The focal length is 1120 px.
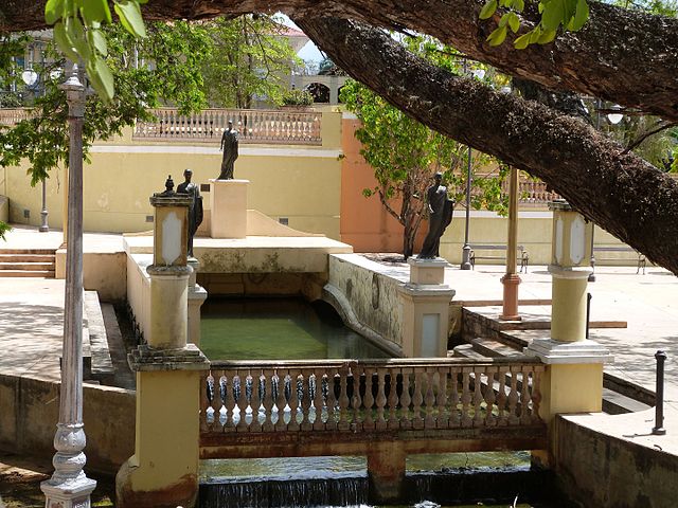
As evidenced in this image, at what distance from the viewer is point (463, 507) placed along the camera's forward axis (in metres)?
10.9

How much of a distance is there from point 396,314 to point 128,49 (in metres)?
6.63

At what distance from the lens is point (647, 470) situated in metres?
9.52

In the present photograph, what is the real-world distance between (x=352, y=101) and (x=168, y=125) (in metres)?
5.60

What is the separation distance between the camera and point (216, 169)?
2930 centimetres

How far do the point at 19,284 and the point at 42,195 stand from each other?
27.4ft

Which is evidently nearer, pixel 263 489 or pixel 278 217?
pixel 263 489

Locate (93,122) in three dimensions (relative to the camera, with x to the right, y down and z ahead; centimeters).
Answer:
(-384, -206, 1747)

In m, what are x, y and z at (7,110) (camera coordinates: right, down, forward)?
(-9.36, -4.06, 31.58)

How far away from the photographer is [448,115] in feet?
16.3

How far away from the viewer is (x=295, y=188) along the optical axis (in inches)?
1176

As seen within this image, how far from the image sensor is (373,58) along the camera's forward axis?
558 centimetres

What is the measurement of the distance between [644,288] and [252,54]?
15.5 meters

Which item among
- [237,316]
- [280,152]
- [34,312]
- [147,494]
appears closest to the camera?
[147,494]

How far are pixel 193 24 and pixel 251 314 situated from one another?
627cm

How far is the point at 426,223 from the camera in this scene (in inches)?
1135

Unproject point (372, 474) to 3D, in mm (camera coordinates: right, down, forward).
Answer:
(324, 2145, 10844)

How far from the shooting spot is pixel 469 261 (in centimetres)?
2591

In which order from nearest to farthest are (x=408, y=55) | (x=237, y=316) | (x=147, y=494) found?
(x=408, y=55), (x=147, y=494), (x=237, y=316)

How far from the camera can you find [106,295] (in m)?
22.0

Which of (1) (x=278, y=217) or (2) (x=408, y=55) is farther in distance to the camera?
(1) (x=278, y=217)

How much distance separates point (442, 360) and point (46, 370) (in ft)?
15.3
